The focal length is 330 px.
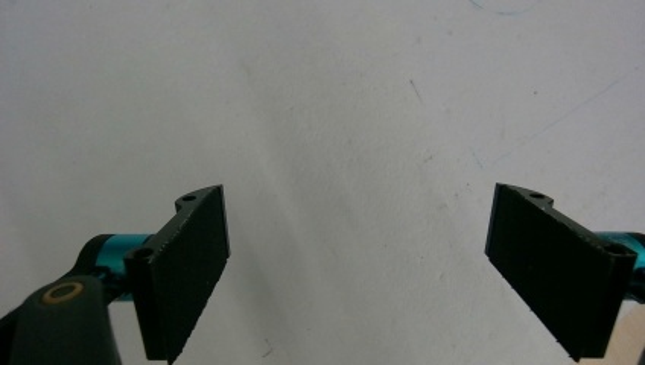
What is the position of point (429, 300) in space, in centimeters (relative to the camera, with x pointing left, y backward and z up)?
(-5.8, -17.8, -6.4)

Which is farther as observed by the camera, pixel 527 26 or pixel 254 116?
pixel 527 26

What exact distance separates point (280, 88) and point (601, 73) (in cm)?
21.8

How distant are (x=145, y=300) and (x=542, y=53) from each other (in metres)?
0.256

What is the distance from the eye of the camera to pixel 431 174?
187mm

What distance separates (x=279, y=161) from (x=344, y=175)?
35mm

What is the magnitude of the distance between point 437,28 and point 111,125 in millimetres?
187

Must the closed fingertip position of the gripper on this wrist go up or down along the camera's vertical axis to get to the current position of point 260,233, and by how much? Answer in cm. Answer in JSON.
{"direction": "down", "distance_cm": 1.9}

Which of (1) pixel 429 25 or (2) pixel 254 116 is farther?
(1) pixel 429 25

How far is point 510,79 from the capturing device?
0.676ft

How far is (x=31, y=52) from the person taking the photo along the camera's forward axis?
0.152 metres

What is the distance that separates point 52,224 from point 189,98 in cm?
8.3

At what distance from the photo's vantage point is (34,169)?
14.6 centimetres

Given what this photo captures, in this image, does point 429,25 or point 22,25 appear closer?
point 22,25

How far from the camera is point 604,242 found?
0.066m

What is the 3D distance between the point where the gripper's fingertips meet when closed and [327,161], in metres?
0.066

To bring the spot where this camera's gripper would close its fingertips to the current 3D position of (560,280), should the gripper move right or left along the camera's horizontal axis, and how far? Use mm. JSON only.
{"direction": "right", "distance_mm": 44}

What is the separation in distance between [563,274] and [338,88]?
0.138 meters

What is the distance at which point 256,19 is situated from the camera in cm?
17.6

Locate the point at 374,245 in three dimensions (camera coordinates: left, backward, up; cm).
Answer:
(-2.8, -17.6, -3.4)

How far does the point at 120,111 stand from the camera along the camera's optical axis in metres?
0.157

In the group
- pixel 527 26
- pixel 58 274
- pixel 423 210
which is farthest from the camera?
pixel 527 26

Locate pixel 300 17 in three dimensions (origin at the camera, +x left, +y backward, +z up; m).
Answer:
(0.012, -0.182, 0.091)

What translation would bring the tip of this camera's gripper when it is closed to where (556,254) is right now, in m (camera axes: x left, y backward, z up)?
(-0.044, 0.038, -0.010)

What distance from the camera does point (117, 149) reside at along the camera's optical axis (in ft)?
0.507

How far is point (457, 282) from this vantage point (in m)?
0.183

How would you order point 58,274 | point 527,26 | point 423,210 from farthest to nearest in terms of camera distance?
point 527,26, point 423,210, point 58,274
